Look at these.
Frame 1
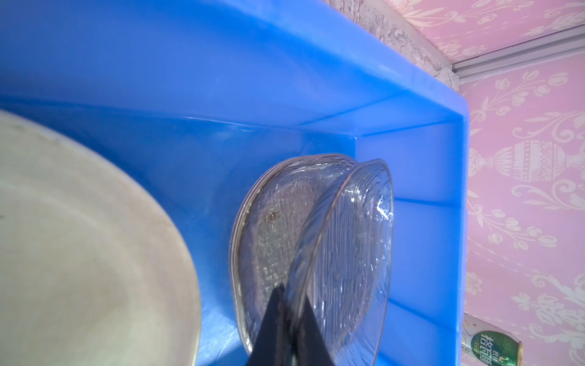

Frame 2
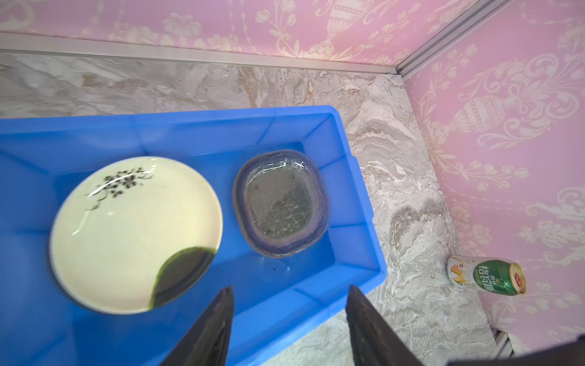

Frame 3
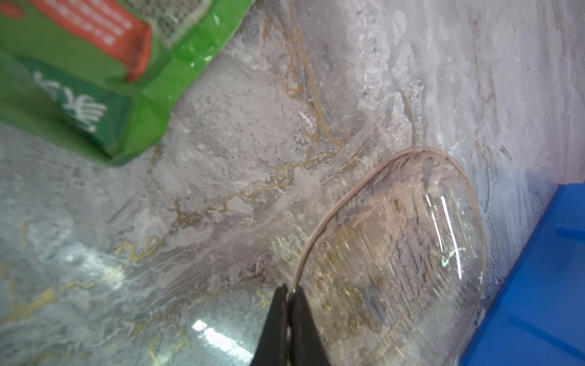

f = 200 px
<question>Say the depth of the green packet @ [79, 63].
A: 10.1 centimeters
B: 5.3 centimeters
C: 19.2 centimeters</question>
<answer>B: 5.3 centimeters</answer>
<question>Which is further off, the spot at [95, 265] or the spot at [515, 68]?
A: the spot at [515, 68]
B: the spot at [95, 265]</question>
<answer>A: the spot at [515, 68]</answer>
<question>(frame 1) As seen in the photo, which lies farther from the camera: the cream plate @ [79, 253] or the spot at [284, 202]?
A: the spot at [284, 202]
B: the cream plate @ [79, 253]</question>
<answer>A: the spot at [284, 202]</answer>
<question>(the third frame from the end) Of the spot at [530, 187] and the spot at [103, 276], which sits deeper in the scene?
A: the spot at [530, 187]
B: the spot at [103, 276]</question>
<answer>A: the spot at [530, 187]</answer>
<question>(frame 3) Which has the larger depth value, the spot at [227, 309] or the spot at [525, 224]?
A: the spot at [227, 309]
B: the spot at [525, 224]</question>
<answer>B: the spot at [525, 224]</answer>
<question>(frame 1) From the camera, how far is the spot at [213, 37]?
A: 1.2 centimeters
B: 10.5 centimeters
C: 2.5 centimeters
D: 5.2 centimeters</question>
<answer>D: 5.2 centimeters</answer>
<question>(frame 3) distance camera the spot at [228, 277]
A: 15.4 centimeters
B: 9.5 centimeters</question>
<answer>B: 9.5 centimeters</answer>
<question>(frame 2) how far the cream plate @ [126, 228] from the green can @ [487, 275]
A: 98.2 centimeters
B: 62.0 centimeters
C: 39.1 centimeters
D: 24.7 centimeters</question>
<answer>B: 62.0 centimeters</answer>
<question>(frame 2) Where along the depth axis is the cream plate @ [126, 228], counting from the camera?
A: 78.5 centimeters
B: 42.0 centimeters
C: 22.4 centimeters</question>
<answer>C: 22.4 centimeters</answer>
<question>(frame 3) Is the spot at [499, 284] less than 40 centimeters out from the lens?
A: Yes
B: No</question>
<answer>A: Yes</answer>
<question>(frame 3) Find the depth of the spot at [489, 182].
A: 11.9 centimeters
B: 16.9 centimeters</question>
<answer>B: 16.9 centimeters</answer>
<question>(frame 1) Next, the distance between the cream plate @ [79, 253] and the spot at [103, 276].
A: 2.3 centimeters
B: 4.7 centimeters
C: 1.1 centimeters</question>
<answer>C: 1.1 centimeters</answer>
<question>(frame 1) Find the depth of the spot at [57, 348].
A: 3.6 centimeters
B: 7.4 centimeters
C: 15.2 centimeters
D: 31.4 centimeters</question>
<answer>B: 7.4 centimeters</answer>
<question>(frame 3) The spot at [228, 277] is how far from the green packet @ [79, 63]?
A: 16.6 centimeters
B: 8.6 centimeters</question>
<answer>B: 8.6 centimeters</answer>
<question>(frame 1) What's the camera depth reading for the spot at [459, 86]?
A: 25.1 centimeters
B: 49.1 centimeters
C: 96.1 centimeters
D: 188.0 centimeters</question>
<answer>B: 49.1 centimeters</answer>
